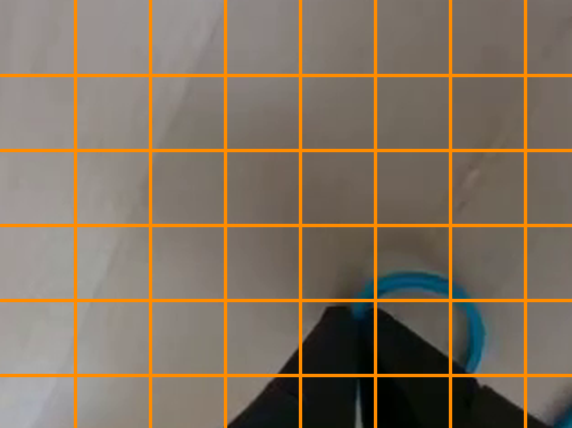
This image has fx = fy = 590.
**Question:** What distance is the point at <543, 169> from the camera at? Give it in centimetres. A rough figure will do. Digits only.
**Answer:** 9

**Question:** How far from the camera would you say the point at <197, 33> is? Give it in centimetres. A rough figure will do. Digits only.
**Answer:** 9

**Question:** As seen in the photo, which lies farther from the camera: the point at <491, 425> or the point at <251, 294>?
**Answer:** point at <251, 294>

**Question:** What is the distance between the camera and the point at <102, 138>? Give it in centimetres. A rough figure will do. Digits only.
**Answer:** 10

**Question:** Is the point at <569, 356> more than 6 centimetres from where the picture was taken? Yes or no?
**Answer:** yes

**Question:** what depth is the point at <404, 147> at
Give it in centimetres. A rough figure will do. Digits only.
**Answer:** 10

